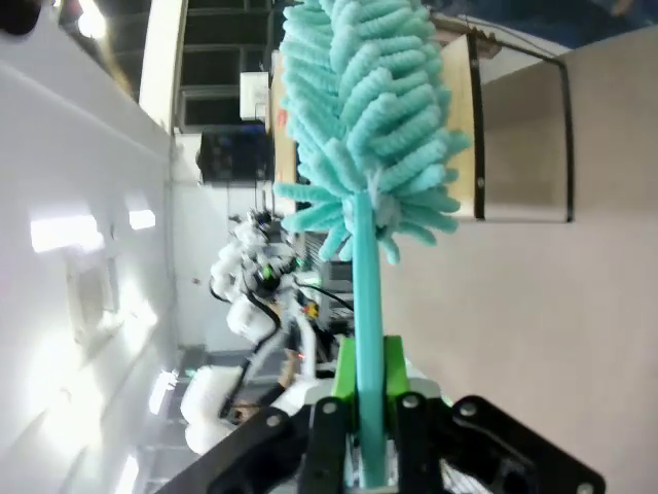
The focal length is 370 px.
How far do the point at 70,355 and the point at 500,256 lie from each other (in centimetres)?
279.2

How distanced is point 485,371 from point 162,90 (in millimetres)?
5786

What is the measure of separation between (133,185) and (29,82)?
2.317m

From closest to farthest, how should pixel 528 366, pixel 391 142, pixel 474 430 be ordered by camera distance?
1. pixel 474 430
2. pixel 391 142
3. pixel 528 366

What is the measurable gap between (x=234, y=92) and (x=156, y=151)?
5.332 ft

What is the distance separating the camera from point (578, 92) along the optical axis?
0.342m

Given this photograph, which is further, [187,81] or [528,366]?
[187,81]

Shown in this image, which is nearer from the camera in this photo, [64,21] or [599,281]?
[599,281]

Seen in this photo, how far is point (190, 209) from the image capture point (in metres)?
5.623

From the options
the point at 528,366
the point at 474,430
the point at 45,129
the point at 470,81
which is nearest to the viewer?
the point at 474,430

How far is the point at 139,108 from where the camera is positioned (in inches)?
152.95

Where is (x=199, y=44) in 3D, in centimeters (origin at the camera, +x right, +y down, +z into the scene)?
(-189.1, -332.6, 501.7)

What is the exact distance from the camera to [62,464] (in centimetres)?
176.9

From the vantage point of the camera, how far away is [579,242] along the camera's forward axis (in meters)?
0.374

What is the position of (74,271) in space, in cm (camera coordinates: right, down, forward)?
(-187.6, 10.9, 242.9)

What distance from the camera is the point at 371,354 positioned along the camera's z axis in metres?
0.123

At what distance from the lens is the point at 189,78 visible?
5235mm

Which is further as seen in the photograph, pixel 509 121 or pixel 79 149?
pixel 79 149

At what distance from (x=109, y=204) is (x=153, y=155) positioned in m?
1.724

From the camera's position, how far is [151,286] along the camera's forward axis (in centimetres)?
453.5

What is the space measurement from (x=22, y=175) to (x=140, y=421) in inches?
117.86

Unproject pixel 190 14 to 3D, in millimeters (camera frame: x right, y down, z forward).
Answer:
(-2051, -3821, 4804)

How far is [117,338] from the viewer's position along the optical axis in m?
3.264
